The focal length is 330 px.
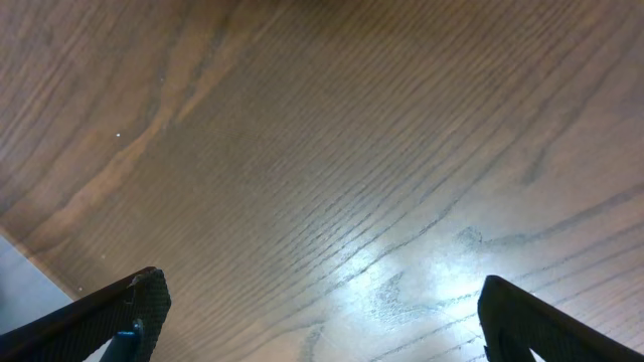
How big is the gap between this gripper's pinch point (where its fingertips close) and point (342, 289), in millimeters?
154

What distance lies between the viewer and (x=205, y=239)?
244 millimetres

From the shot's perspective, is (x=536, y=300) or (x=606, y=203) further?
(x=606, y=203)

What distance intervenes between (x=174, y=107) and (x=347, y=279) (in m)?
0.171

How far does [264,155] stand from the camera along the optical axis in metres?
0.221

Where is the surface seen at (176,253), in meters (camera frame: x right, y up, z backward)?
(-0.110, -0.057, -0.250)

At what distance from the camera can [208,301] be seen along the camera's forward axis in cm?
25.9

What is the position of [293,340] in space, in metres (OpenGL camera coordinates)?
(-0.021, -0.128, -0.259)

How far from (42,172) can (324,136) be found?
0.711 feet

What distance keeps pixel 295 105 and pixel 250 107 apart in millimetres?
30

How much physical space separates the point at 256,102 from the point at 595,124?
205 millimetres

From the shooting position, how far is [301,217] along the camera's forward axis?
9.05 inches

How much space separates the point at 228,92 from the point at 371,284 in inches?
6.55

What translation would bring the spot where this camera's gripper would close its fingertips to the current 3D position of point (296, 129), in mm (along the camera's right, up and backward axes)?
(-15, 68, -118)

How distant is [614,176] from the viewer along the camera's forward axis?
0.197m

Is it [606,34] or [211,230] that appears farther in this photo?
[211,230]

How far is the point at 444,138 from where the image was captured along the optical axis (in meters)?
0.203

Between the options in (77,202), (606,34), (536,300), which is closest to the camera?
(536,300)

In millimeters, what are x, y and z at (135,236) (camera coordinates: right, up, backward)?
(-142, -44, -251)

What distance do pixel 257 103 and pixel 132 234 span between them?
14.4cm

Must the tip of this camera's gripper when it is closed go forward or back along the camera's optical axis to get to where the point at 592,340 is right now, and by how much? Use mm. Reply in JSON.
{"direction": "back", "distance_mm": 35}

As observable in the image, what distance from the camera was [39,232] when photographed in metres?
0.260

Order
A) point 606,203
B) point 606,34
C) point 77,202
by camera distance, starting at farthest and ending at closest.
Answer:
point 77,202 > point 606,203 > point 606,34

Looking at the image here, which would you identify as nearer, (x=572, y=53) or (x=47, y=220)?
(x=572, y=53)

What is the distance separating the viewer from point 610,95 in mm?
186

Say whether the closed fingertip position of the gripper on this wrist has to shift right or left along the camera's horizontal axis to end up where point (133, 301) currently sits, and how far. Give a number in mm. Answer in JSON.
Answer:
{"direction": "left", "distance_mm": 46}

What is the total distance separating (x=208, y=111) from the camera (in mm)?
217
